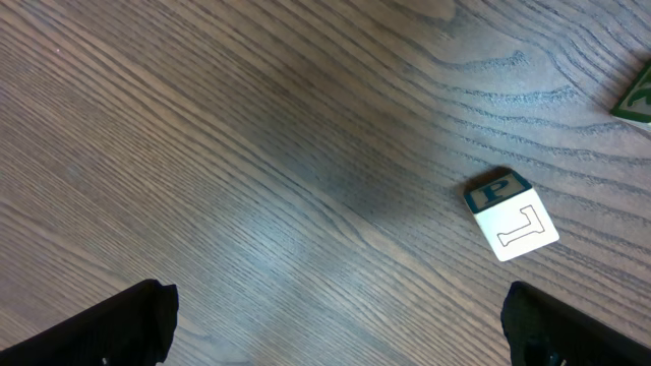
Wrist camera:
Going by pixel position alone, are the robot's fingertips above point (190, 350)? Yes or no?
Yes
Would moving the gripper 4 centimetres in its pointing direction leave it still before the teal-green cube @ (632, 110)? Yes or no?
Yes
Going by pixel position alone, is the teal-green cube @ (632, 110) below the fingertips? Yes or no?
No
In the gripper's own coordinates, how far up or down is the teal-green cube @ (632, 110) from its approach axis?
Up: 3.7 centimetres
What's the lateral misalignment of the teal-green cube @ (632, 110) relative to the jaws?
Right: 13.8 centimetres
